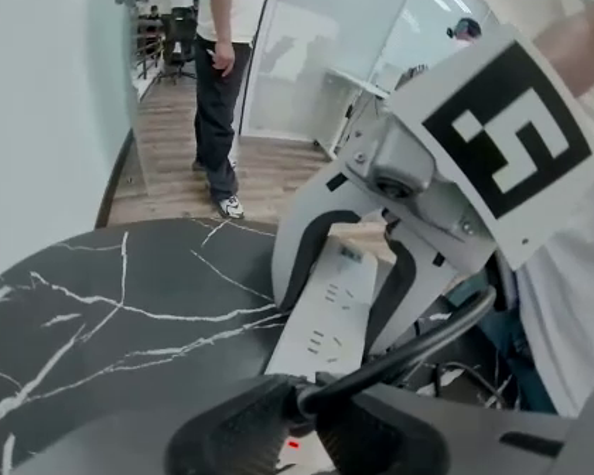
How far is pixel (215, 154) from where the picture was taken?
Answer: ~117.9 cm.
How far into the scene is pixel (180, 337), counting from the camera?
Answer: ~12.9 cm.
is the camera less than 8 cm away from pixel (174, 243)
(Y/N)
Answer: N.
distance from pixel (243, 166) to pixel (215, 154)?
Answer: ~46.4 cm.
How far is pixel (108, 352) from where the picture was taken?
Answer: ~10.4 cm.
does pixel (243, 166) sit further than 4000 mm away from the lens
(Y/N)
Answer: N.
